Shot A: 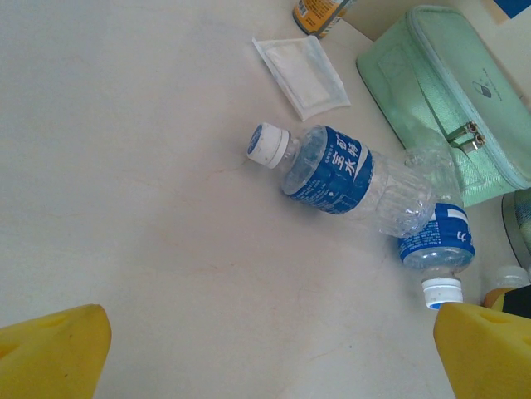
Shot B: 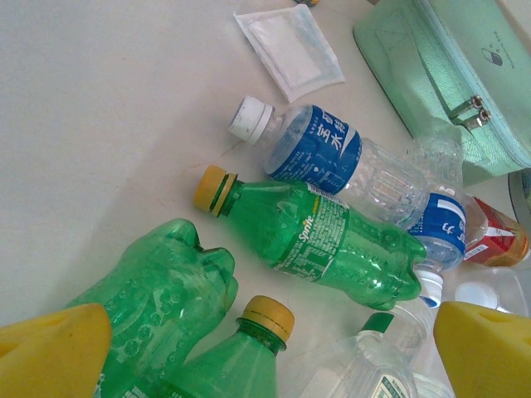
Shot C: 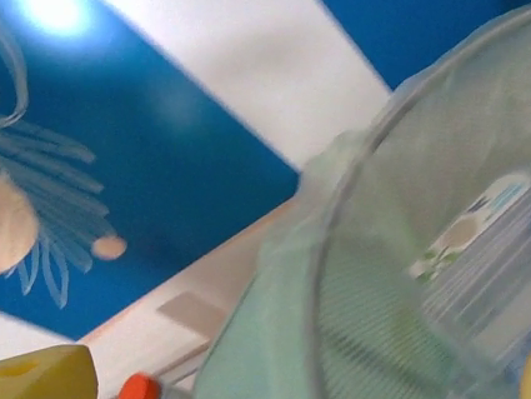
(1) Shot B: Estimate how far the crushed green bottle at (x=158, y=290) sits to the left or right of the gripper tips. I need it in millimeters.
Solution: left 50
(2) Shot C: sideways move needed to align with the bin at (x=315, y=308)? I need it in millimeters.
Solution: right 4
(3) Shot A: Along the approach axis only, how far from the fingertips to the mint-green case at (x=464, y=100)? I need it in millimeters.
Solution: 298
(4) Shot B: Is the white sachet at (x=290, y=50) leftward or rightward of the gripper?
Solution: right
